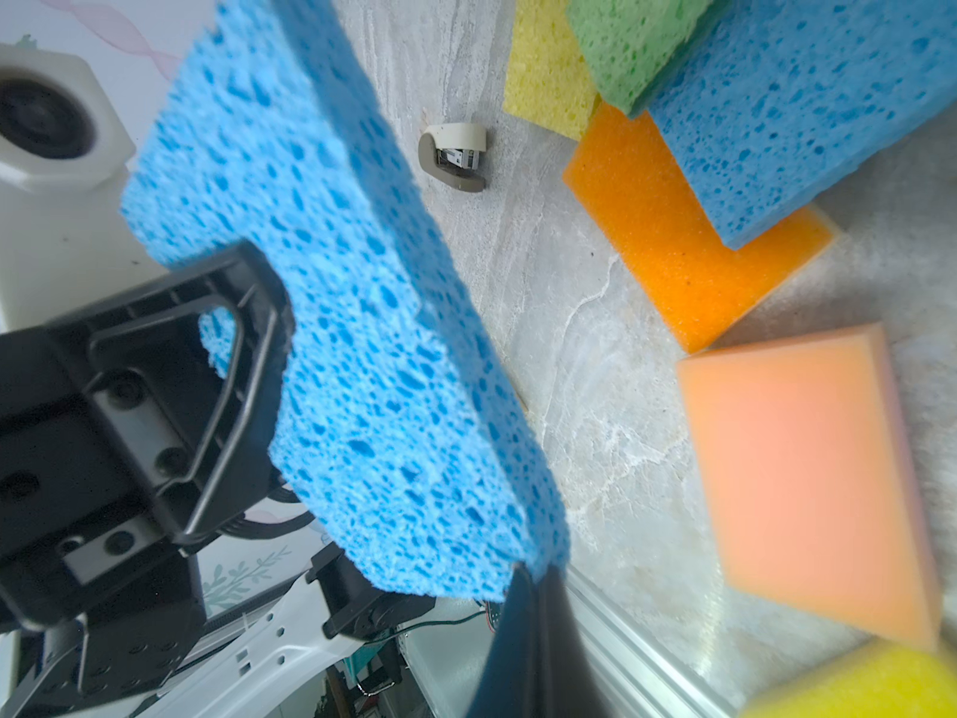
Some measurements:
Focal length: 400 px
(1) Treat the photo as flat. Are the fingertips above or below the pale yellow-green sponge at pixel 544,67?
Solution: below
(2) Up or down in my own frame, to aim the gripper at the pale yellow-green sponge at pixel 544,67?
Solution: up
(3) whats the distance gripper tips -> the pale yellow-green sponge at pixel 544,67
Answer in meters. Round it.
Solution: 0.24
